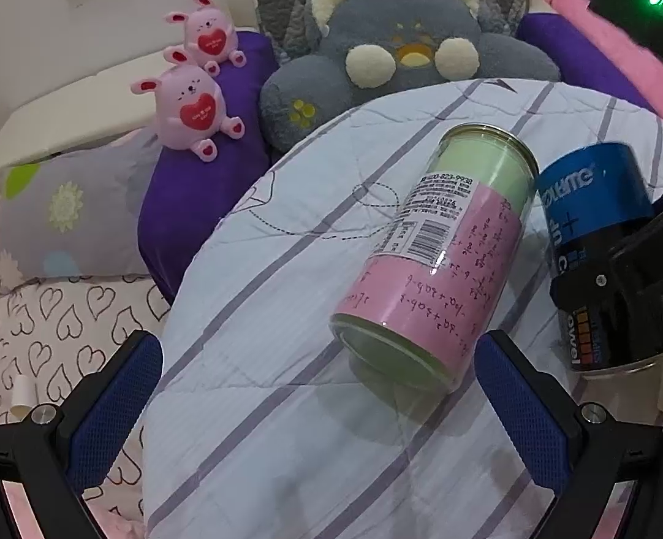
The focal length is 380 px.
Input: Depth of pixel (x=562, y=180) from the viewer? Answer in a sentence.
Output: The z-distance from the camera to pixel (x=562, y=180) is 0.159 m.
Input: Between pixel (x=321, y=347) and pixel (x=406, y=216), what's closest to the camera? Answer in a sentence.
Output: Between pixel (x=321, y=347) and pixel (x=406, y=216), the one closer to the camera is pixel (x=406, y=216).
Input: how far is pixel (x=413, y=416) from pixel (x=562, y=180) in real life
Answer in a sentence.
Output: Measured point to point, pixel (x=562, y=180) and pixel (x=413, y=416) are 0.139 m apart.
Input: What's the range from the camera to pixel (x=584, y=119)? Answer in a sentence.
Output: The z-distance from the camera to pixel (x=584, y=119) is 0.265 m.
